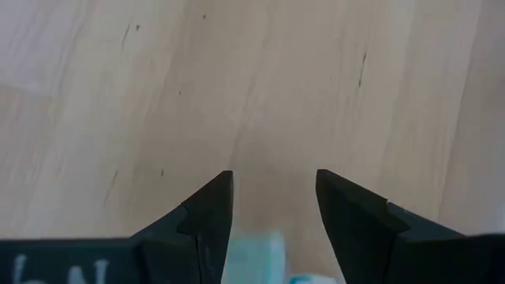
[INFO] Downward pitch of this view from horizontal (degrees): 82
